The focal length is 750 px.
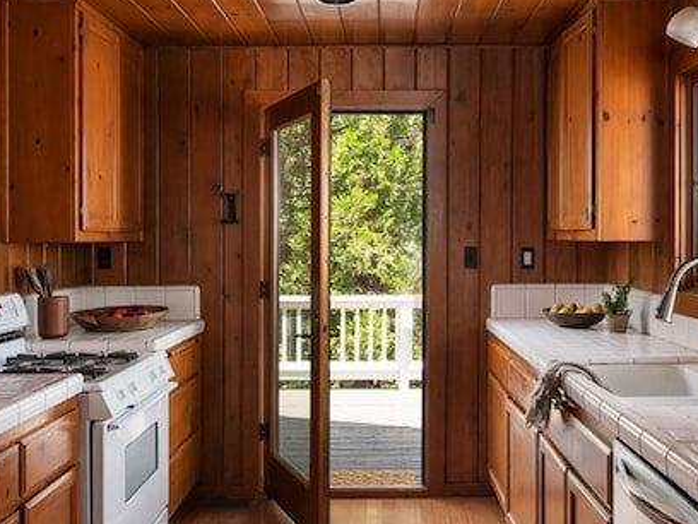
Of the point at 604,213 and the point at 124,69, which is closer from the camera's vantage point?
the point at 604,213

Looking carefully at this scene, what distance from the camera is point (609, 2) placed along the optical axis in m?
2.95

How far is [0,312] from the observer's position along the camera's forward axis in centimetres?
297

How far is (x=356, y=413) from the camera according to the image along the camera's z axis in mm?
5587

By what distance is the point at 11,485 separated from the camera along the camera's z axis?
203cm

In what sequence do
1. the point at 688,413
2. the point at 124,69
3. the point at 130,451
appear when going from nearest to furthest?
the point at 688,413
the point at 130,451
the point at 124,69

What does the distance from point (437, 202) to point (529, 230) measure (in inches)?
19.8

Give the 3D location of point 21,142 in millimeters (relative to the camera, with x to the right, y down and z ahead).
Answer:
(-1338, -490, 3218)

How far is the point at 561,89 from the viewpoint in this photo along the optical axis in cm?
346

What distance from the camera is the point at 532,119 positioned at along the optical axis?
382 cm

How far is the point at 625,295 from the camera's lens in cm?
329

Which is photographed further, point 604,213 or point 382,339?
point 382,339

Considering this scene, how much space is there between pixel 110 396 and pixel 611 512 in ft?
5.24

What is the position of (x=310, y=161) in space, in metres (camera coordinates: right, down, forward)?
(-0.17, -0.44, 3.33)

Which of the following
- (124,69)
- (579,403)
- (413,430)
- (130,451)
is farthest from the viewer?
(413,430)

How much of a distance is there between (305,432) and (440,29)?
1981 mm

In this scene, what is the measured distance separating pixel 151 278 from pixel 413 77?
1.70 meters

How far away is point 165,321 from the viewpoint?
3923 mm

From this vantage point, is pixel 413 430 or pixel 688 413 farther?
pixel 413 430

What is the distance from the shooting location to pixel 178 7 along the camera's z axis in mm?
3278

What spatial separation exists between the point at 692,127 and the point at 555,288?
1223mm

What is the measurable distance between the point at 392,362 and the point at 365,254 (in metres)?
1.56

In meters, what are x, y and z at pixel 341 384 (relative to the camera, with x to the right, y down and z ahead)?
(-0.06, 1.00, 6.22)
